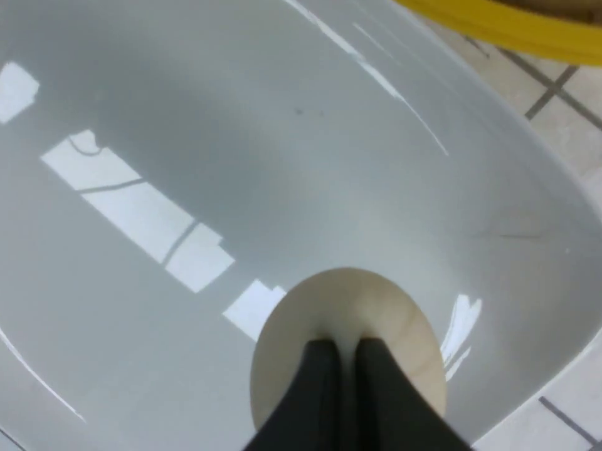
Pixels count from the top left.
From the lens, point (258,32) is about 7 in away.
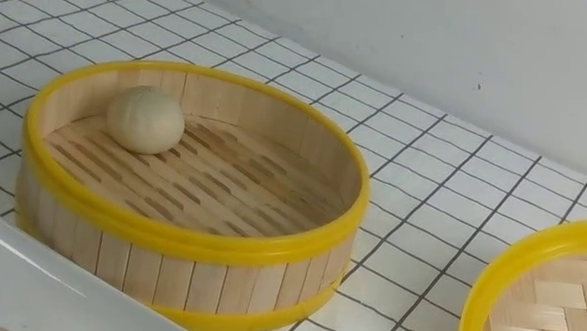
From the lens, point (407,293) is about 23 in away.
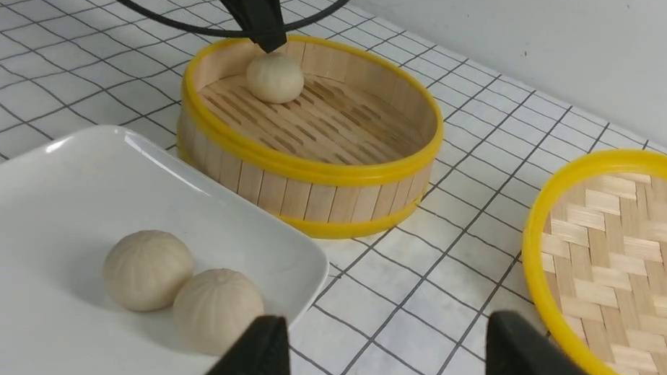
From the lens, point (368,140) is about 23 in away.
